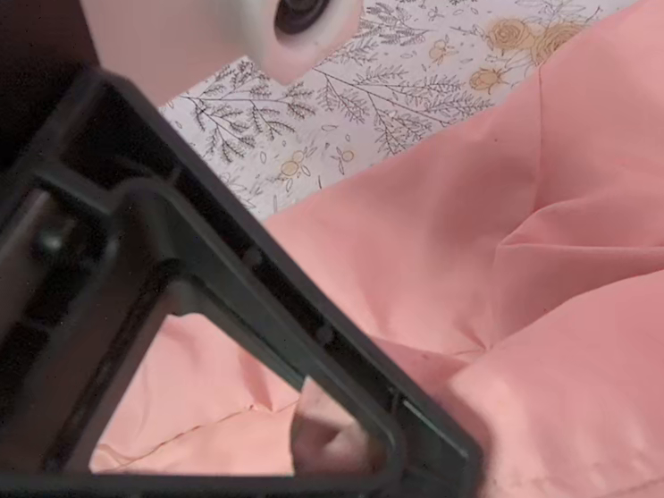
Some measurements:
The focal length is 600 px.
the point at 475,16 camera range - 17.4 in.
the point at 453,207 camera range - 14.1 in.
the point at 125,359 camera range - 3.9 in.
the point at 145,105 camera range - 3.5 in.
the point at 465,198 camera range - 14.0 in.
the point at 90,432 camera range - 3.6 in.
